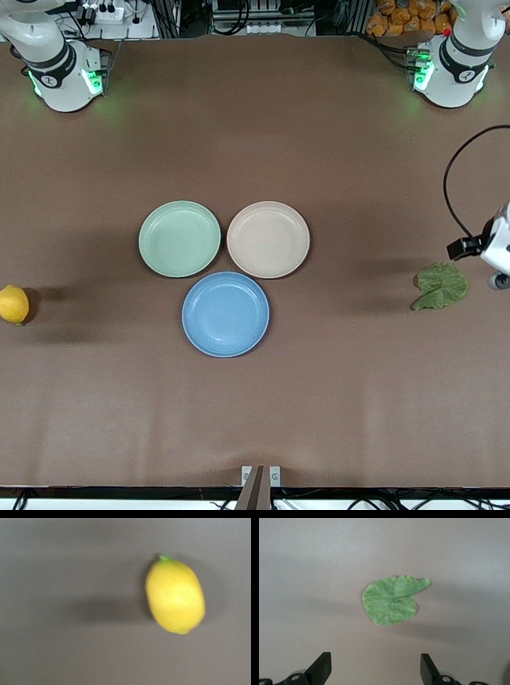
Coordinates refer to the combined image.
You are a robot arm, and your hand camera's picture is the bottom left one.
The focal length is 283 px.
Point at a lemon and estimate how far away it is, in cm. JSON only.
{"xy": [175, 594], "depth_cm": 29.8}
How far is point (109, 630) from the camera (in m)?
0.367
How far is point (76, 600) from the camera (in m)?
0.353
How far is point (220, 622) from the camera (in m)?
0.365
